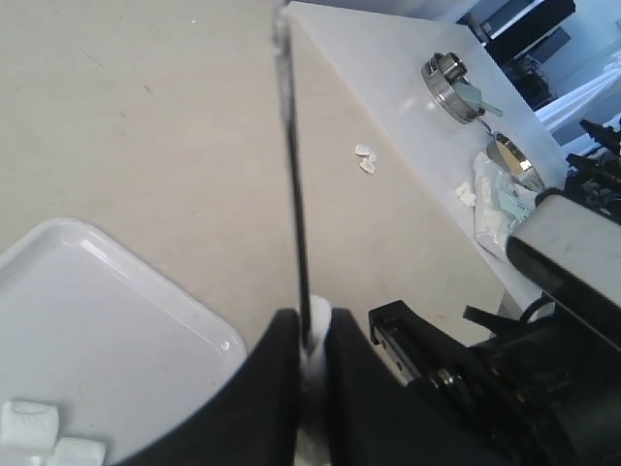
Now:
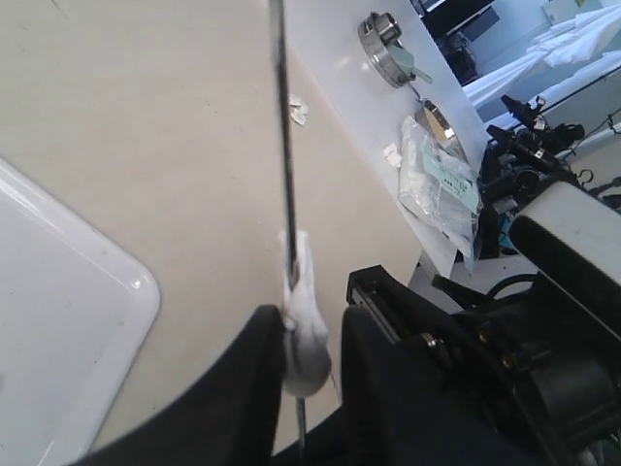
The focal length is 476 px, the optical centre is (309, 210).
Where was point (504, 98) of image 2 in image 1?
[582, 123]
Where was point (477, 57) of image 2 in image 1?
[550, 78]
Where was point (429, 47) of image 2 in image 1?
[496, 76]
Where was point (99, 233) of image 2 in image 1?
[191, 297]
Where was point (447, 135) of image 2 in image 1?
[523, 167]
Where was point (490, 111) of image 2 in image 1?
[567, 133]
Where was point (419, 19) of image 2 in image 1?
[483, 48]
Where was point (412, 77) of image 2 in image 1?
[481, 112]
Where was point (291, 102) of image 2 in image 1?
[359, 152]
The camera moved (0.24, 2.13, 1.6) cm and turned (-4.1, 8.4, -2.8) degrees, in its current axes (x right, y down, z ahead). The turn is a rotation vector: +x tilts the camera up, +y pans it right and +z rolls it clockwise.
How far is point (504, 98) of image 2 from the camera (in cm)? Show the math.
In image 1: (582, 123)
Lens distortion: small
With the camera's turn undone = (582, 123) rotated by (4.1, -8.4, 2.8) degrees = (503, 106)
Disparity in y = 106 - 98 = 8 px, too small to triangulate
Depth by eye: about 190.5 cm
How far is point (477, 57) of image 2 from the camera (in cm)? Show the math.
In image 1: (550, 78)
Lens distortion: small
With the camera's turn undone = (550, 78) rotated by (4.1, -8.4, 2.8) degrees = (478, 60)
Disparity in y = 60 - 57 = 3 px, too small to triangulate
Depth by eye: about 526.2 cm
